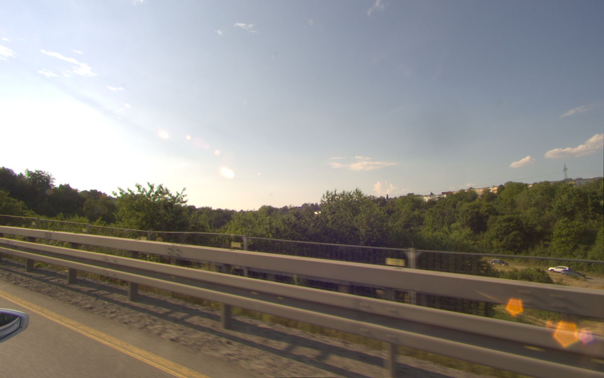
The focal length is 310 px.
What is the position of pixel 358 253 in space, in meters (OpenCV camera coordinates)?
(4.43, 4.45, 24.22)

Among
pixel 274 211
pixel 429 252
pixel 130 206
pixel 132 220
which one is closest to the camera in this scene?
pixel 132 220

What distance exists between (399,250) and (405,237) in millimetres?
1628

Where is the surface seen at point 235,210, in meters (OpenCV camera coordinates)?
(-6.34, 1.43, 29.37)

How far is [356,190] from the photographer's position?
111 ft

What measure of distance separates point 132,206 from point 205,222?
17.6ft

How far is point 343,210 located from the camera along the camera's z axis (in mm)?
31340

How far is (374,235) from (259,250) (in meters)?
10.5

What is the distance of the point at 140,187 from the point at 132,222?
10.5ft

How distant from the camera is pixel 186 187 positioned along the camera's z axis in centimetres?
2266

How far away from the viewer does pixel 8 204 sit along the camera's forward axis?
60.4 metres

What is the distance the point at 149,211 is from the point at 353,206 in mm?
20008

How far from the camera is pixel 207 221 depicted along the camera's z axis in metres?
21.2

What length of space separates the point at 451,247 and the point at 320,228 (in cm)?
1538

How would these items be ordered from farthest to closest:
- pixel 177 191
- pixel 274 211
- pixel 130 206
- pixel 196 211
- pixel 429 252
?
pixel 429 252 → pixel 274 211 → pixel 196 211 → pixel 177 191 → pixel 130 206

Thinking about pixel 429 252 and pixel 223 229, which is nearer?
pixel 223 229

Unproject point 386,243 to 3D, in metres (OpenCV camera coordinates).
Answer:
(8.08, 4.47, 29.53)

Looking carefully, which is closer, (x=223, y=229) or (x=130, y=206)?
(x=130, y=206)

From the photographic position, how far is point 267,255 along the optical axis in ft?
67.8

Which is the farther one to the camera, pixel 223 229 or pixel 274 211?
pixel 274 211

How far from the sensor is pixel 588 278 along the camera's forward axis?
74478 millimetres

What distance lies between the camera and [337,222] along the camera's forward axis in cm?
2474

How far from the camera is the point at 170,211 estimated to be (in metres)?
21.2
